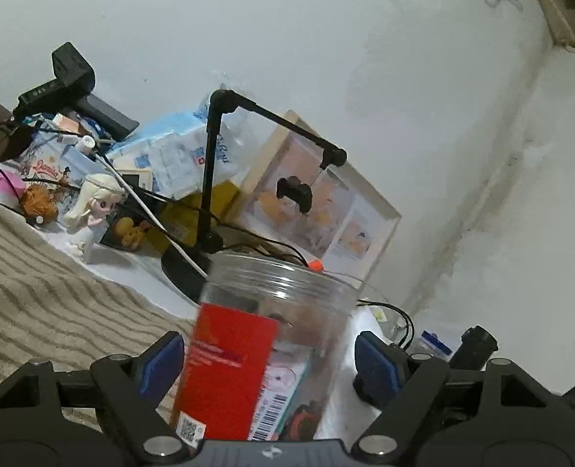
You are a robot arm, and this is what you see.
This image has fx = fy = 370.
<question>What's nearer the camera in this picture, the surface at <16, 273> or the surface at <396, 9>?
(A) the surface at <396, 9>
(B) the surface at <16, 273></question>
<answer>B</answer>
<question>What's nearer the camera in this picture, the surface at <418, 226> or the surface at <82, 222>?
(A) the surface at <418, 226>
(B) the surface at <82, 222></question>
<answer>B</answer>
<question>Estimate the distance between the camera and the surface at <352, 134>.
(A) 15.7 in
(B) 55.6 in
(C) 29.6 in</question>
<answer>C</answer>
